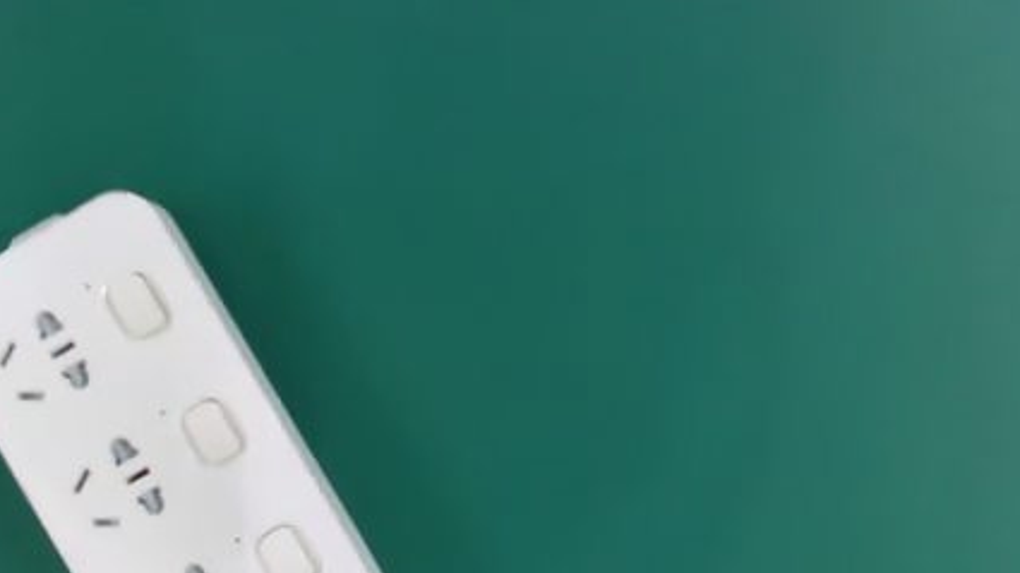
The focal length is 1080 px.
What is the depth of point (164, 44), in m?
0.341
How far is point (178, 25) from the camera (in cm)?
34.1
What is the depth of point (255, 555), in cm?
31.2
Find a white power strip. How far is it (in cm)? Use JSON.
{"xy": [190, 511], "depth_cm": 31.2}
